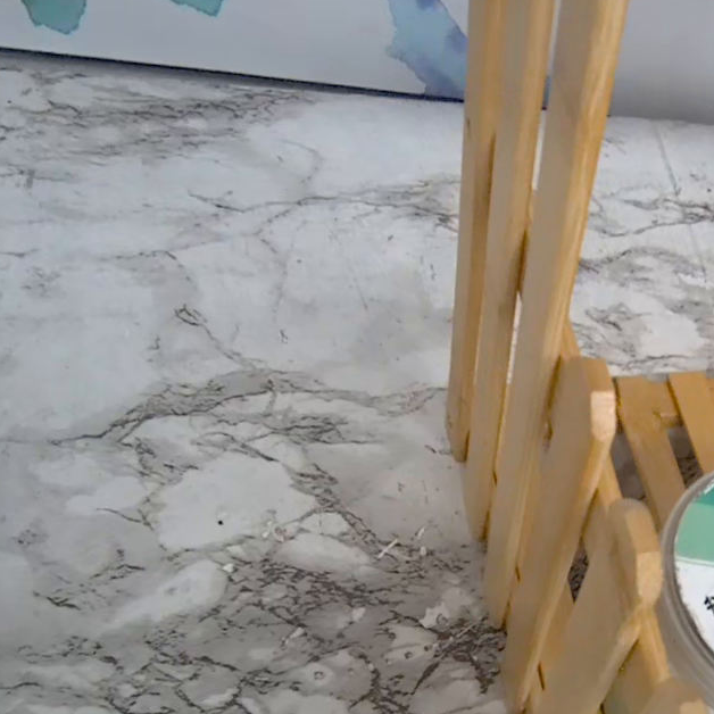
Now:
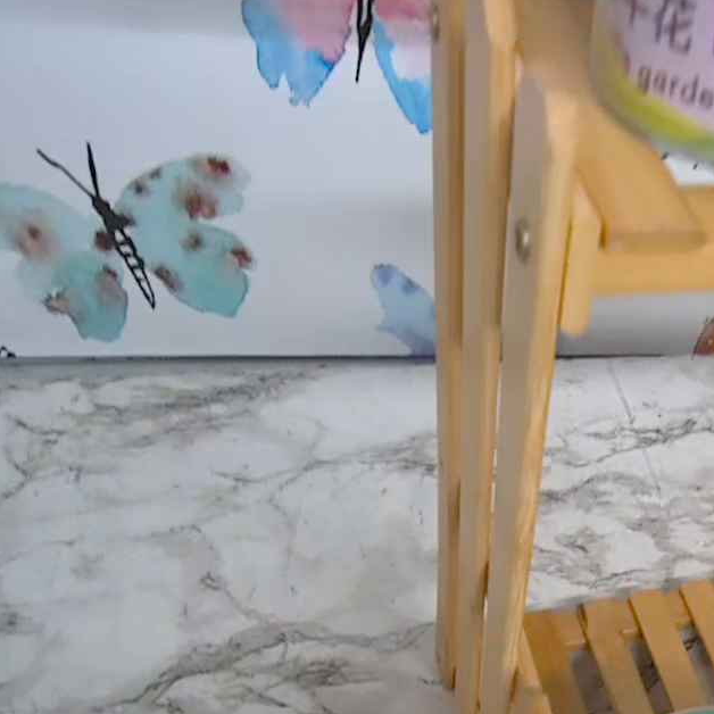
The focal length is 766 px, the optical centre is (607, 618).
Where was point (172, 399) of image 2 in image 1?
[142, 107]
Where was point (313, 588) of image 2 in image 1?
[307, 336]
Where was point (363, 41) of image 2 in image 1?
out of view
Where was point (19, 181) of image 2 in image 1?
out of view
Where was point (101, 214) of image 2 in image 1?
out of view
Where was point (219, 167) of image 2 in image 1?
out of view
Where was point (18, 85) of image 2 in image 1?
out of view
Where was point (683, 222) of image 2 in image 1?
out of view
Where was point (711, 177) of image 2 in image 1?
out of view
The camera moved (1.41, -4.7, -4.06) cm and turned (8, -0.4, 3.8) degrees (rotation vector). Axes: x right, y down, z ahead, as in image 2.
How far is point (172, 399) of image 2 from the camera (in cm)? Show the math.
Same point in image 1: (142, 107)
Lens distortion: small, but non-square pixels can throw off triangulation
Depth ≈ 45.5 cm
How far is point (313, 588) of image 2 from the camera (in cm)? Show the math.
Same point in image 1: (307, 336)
Lens distortion: small, but non-square pixels can throw off triangulation
Depth ≈ 40.5 cm
